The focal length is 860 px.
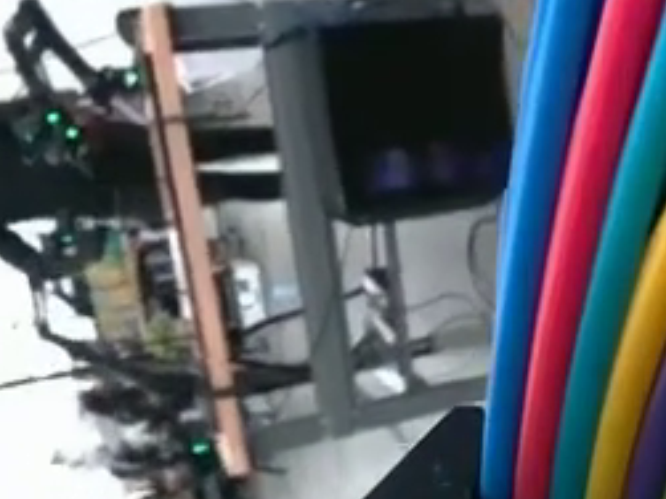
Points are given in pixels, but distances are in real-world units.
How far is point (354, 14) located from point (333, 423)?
1.100 metres

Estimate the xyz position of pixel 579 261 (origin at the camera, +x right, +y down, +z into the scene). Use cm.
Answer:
(1.9, 0.1, 6.4)

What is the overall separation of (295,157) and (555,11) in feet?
7.101

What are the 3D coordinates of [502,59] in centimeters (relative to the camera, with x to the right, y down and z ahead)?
(42.0, -46.8, 210.2)

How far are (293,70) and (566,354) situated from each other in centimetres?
208.6

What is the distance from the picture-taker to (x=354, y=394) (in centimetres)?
242.9

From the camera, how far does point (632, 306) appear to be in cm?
6.3

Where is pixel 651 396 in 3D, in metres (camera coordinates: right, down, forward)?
(0.025, 0.012, 0.064)

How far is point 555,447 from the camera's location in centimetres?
7.0

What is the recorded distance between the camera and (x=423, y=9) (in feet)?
6.954

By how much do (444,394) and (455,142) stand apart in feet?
2.594

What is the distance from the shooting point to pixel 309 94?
210.1 centimetres

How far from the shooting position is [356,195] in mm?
2070

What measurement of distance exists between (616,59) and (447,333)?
2701 mm

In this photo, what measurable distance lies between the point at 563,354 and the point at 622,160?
0.017 m

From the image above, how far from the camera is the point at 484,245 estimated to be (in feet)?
7.973

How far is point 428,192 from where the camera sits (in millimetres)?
2105

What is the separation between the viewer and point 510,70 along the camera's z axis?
210.7 centimetres
